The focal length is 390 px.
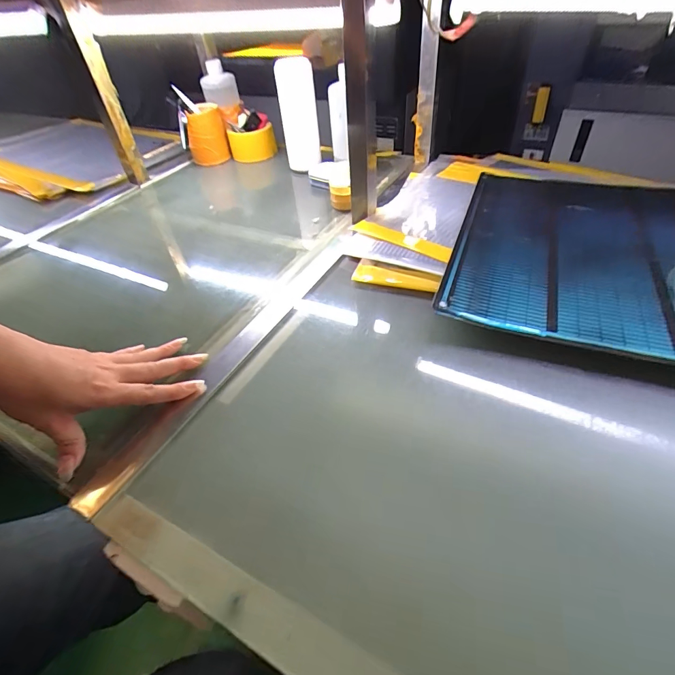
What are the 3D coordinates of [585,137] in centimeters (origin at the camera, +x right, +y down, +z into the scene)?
(92.7, -74.9, 145.9)

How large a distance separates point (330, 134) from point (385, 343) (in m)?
0.41

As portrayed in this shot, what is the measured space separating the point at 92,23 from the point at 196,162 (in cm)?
25.8

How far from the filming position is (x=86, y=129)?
1002mm

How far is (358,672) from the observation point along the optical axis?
9.17 inches

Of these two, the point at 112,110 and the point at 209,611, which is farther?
the point at 112,110

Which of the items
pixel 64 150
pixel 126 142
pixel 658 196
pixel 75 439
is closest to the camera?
pixel 75 439

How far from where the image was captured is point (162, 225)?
80.1 cm

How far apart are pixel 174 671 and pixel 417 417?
50.0 centimetres

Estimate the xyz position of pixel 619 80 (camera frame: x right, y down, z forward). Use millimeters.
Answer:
(881, -803, 1220)

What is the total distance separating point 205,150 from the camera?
76.2 centimetres

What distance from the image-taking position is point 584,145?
1.50m

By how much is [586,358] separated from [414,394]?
1.266 feet

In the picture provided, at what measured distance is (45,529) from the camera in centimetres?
43.0

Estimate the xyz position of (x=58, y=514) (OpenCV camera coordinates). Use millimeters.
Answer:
(-320, 202, 447)

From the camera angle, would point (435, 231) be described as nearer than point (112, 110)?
Yes

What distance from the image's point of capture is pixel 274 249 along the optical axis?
568 mm

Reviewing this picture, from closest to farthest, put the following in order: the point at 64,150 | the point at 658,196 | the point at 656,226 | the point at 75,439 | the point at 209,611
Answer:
the point at 209,611, the point at 75,439, the point at 656,226, the point at 658,196, the point at 64,150

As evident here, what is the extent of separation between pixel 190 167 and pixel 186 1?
0.35 meters

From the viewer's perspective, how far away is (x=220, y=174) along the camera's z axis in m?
0.83

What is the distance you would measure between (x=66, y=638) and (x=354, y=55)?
72.8 cm

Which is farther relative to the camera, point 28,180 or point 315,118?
point 28,180

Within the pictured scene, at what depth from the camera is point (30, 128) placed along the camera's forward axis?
1005mm
